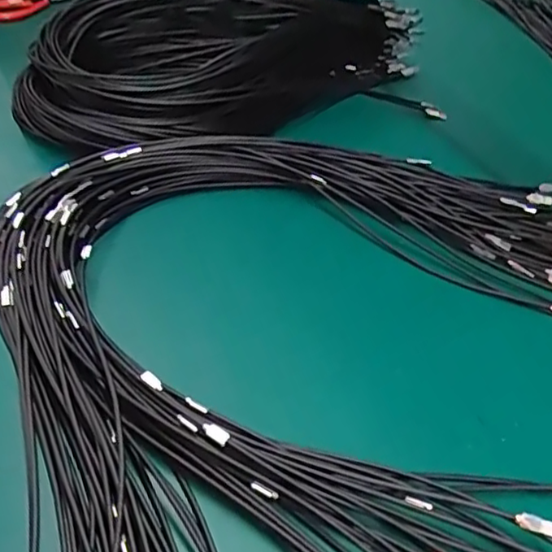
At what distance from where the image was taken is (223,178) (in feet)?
1.915

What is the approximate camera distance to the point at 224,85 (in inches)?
24.33

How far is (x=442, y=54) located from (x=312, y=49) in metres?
0.214

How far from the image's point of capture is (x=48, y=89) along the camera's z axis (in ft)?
1.996

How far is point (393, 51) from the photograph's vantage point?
778 millimetres

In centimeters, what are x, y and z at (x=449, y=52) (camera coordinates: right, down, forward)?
(22.7, -29.3, 81.0)

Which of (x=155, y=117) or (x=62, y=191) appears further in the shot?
(x=155, y=117)

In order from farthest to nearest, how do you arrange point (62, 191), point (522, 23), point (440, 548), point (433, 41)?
point (522, 23), point (433, 41), point (62, 191), point (440, 548)

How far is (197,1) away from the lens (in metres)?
0.693

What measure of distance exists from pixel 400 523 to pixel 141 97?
439mm

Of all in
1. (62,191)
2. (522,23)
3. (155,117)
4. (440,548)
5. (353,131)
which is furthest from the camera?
(522,23)

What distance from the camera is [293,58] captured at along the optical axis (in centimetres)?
66.5

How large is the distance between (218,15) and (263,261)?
351 millimetres

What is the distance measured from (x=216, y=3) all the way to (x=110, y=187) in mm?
306

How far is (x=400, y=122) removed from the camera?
2.401 ft

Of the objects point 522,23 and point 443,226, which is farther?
point 522,23

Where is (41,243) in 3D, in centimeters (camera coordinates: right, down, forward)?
(-18.2, -2.5, 48.0)

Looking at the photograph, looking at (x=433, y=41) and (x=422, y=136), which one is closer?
(x=422, y=136)

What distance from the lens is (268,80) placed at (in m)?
0.646

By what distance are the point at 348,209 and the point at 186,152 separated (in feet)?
0.528

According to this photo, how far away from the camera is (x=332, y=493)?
1.244 feet

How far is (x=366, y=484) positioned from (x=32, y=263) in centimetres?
28.6

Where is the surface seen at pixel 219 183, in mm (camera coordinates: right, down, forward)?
(-53, -87, 584)
